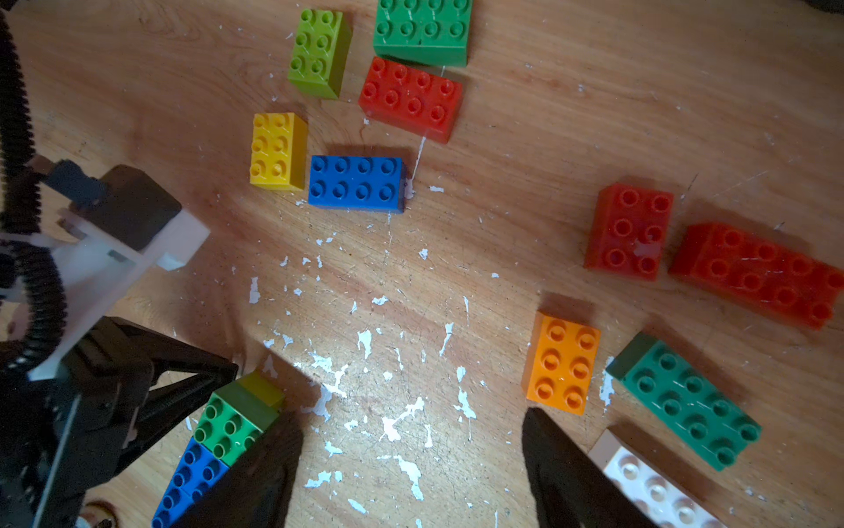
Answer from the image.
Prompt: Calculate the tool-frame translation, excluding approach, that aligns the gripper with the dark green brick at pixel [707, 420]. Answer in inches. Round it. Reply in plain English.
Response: In the tool frame, pointing the fingers straight at the dark green brick at pixel [707, 420] calls for a shift of 6 in to the right and 2 in down.

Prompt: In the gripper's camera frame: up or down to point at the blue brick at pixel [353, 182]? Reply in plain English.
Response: Camera frame says up.

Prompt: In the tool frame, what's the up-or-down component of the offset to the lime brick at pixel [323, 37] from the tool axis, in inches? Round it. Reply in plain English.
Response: I'd say 5 in up.

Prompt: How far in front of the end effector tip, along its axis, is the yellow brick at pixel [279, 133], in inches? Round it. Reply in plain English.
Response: 7 in from the fingertips.

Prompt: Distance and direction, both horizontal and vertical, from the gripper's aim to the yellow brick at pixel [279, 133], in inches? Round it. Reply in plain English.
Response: Roughly 4 in to the left and 3 in up.

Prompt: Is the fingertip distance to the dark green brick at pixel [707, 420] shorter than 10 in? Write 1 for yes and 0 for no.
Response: 1

